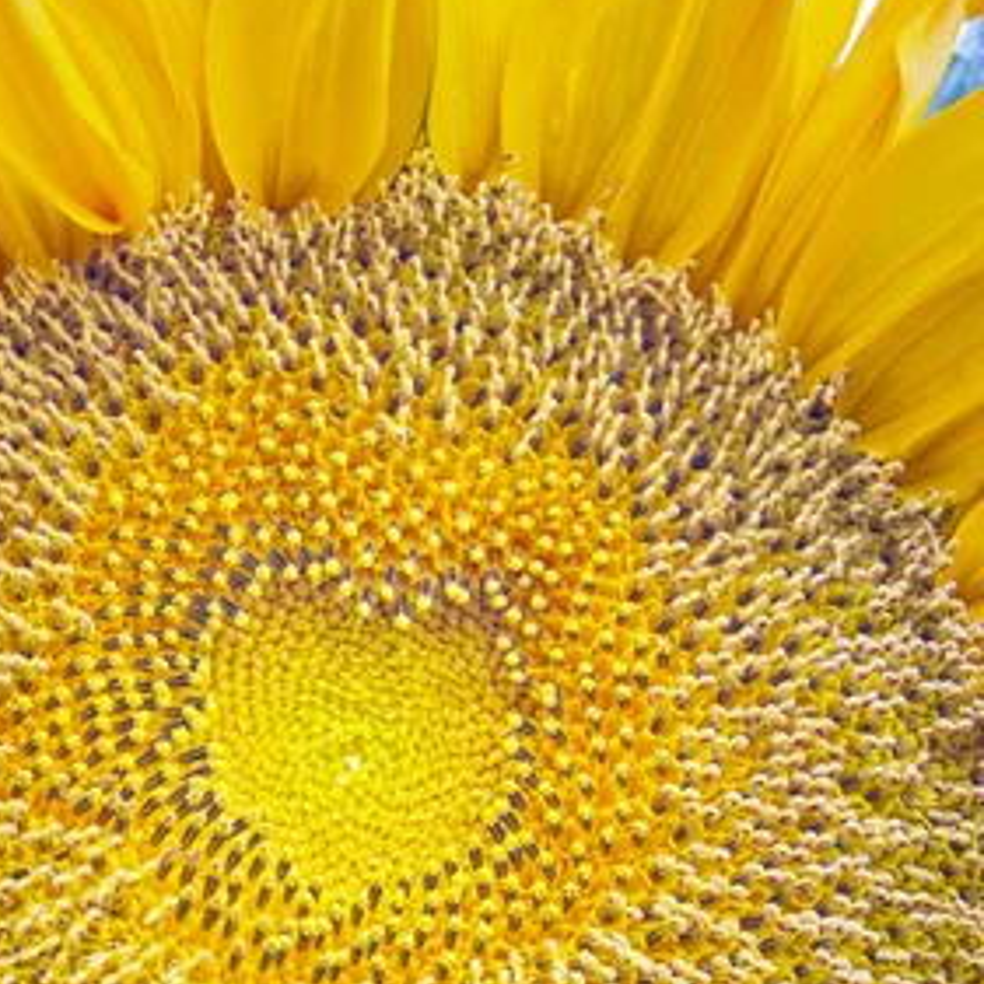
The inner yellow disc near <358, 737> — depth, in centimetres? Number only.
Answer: 42.3
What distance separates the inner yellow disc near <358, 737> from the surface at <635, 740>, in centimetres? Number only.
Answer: 3.7
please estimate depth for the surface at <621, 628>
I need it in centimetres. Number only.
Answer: 41.5
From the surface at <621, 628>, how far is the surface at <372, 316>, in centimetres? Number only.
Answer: 5.2
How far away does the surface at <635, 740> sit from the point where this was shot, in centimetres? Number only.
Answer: 41.3
